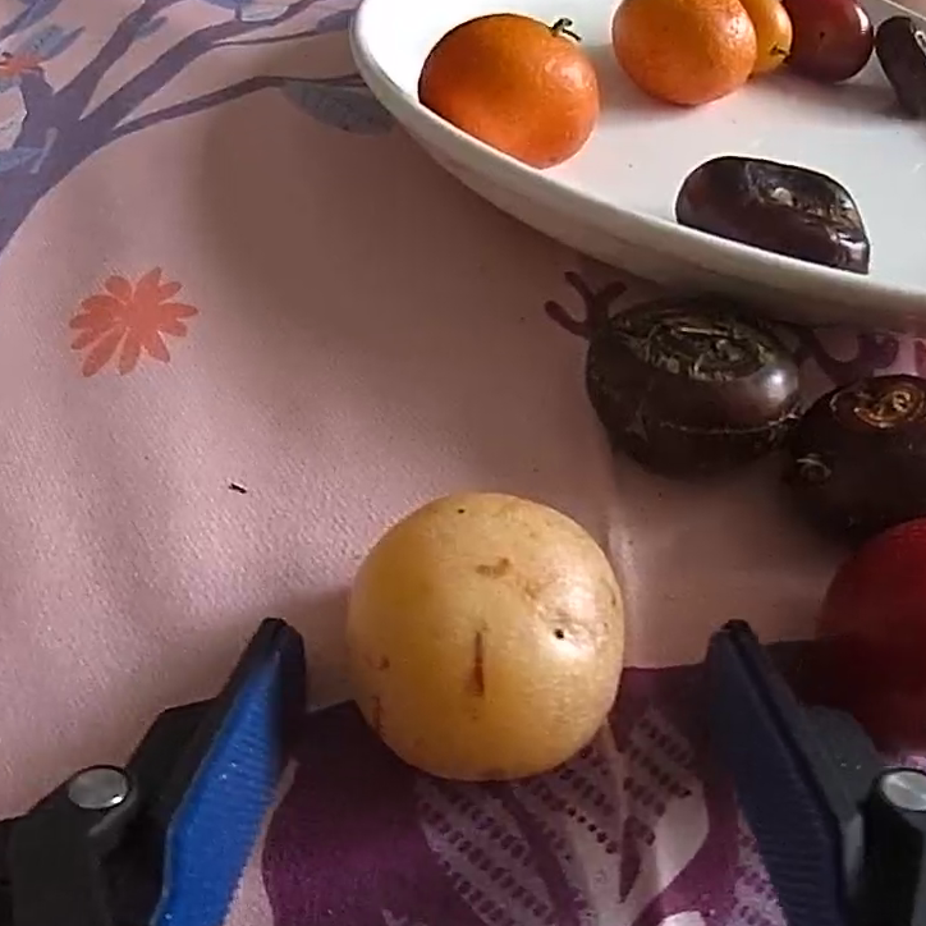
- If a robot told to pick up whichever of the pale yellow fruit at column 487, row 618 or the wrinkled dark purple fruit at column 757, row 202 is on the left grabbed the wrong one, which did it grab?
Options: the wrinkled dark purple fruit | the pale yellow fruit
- the wrinkled dark purple fruit
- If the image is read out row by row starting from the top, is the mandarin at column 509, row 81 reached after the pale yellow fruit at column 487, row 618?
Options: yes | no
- no
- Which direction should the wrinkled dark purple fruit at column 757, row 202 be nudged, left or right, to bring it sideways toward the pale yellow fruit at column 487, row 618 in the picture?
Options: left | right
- left
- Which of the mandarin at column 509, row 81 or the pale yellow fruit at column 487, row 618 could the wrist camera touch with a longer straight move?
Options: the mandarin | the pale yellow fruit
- the mandarin
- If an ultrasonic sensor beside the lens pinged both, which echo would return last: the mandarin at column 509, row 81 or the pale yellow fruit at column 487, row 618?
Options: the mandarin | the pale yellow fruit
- the mandarin
